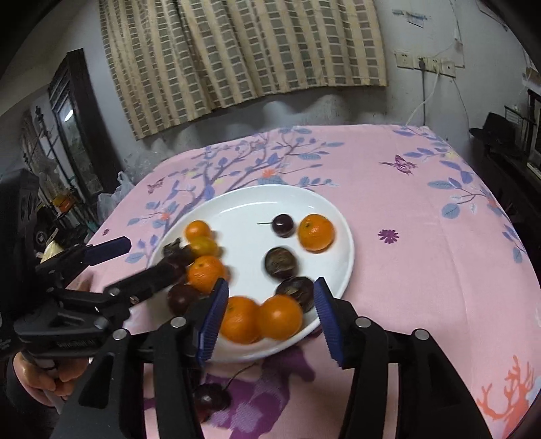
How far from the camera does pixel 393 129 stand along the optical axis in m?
0.436

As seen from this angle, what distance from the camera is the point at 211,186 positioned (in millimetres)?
425

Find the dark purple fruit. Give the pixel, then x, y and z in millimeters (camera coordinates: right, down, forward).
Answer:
[296, 290], at (22, 55, 183)

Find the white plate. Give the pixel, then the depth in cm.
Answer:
[338, 216], 23.5 cm

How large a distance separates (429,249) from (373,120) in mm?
894

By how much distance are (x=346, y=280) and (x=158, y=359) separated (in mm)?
159

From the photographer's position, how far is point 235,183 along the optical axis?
0.404m

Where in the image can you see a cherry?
[211, 396]

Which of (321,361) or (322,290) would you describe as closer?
(322,290)

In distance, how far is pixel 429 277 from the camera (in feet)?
0.557

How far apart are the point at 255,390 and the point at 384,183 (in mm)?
337

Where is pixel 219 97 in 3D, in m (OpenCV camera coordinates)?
(-0.223, -0.572, 0.745)

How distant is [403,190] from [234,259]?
0.907 ft

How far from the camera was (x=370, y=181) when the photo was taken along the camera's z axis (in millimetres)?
315

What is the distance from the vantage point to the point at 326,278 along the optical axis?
209 millimetres

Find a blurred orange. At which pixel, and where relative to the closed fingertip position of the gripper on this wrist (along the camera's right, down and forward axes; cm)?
[281, 321], offset (0.6, 3.1, 1.5)

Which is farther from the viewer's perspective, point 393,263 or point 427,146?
point 427,146

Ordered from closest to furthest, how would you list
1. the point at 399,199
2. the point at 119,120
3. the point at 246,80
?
the point at 399,199
the point at 246,80
the point at 119,120

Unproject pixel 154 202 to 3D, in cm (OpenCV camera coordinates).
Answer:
(-29.0, -6.8, 45.4)

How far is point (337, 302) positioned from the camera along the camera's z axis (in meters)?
0.094

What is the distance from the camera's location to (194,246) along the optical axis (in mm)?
245
